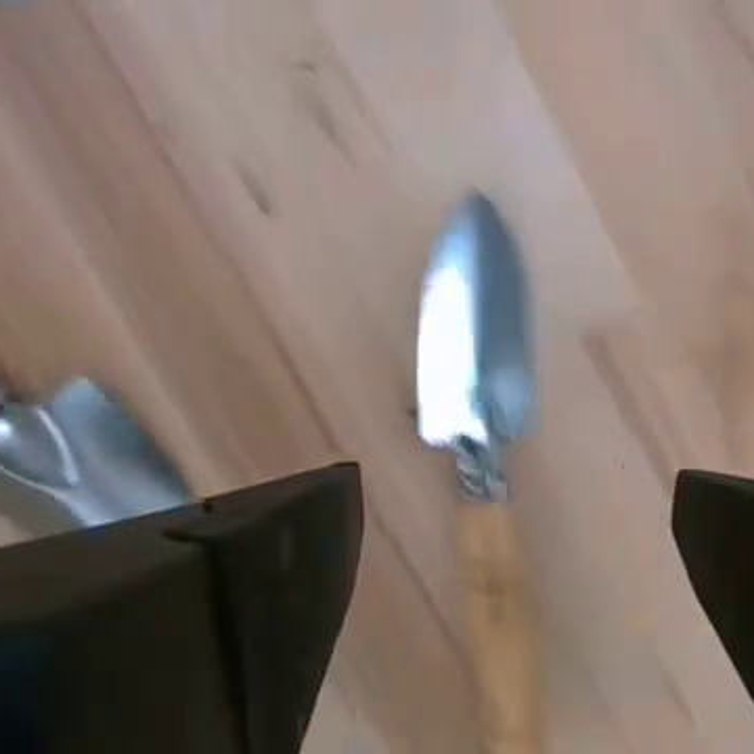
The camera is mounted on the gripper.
Q1. To widen the gap between the trowel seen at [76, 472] and the outer handle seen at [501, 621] by moving only the outer handle, should it be shoved left or right in the image?
A1. right

Q2. Which side, right or left, should the arm veer to deliberately nudge the outer handle?
A2. right

Q3. Which side of the frame, right or left, holds the trowel?
A3. left

Q4. If the image is covered over from the bottom upward, is the silver blade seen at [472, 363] hidden before the outer handle?
A4. no

